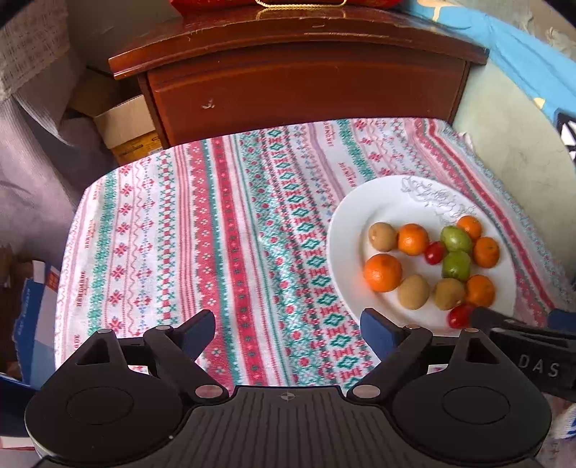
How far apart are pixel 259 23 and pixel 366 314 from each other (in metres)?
0.27

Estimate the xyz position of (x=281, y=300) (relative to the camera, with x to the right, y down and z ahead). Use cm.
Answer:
(-0.7, 4.3, 21.9)

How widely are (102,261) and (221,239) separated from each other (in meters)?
0.14

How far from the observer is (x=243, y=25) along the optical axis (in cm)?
19.4

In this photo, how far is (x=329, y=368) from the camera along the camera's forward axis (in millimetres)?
189

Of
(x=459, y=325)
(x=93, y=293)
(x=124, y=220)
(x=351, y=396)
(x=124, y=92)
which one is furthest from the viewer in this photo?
(x=124, y=92)

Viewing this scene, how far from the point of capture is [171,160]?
11.57 inches

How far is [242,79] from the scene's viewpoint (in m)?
0.26

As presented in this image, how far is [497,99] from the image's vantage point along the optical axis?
26.0 cm

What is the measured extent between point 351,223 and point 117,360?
0.723 feet

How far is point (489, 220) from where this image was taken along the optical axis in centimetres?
24.6

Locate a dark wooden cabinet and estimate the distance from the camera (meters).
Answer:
(298, 72), 0.263 meters

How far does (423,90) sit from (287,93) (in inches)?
8.00

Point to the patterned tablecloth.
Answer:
(202, 230)

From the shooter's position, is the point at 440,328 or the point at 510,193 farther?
the point at 510,193

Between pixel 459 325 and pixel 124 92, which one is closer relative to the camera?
pixel 459 325

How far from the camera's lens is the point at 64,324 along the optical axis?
7.80 inches

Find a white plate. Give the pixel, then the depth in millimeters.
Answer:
(367, 201), 263 millimeters

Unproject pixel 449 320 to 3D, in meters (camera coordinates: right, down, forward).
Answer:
(0.134, 0.060, 0.191)

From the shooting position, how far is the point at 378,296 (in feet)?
0.69
